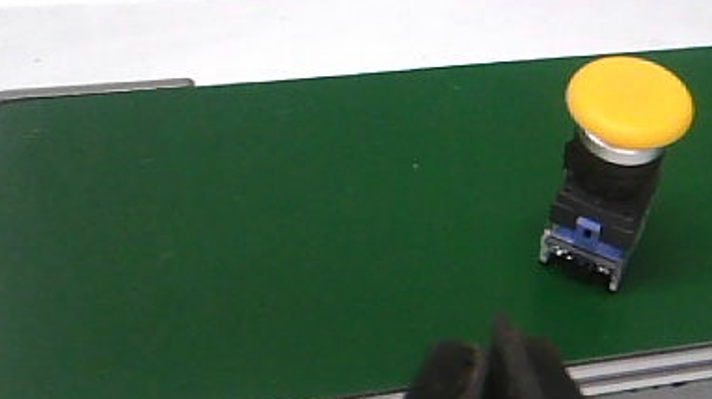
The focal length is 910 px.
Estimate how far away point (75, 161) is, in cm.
33.9
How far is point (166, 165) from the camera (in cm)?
34.1
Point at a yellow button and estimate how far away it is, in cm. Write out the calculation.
Pixel: (630, 101)
Edges: (567, 102), (692, 102)
Size in the image = 692 - 567 = 125 px
Actual size ≈ 3.6 cm
Depth = focal length × actual size / size in the image = 910 × 3.6 / 125 = 26.2 cm
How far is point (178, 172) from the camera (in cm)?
33.9
